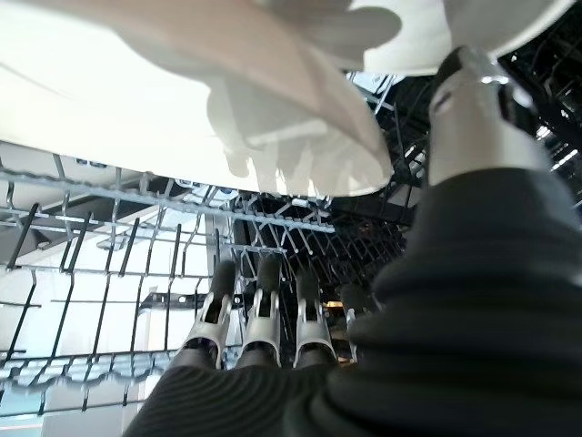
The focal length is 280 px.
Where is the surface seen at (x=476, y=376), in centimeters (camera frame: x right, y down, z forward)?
(2.9, 2.4, 4.3)

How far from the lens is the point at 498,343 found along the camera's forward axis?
0.140 ft

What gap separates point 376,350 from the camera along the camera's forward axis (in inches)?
2.09

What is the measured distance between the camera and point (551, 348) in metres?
0.040

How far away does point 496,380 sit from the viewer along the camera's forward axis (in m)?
0.042

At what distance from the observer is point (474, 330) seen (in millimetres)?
44

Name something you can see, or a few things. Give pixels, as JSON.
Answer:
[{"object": "plate", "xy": [183, 99]}]

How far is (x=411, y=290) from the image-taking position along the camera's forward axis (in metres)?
0.054

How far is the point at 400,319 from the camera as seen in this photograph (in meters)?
0.051

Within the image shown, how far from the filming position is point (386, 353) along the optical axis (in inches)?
2.04
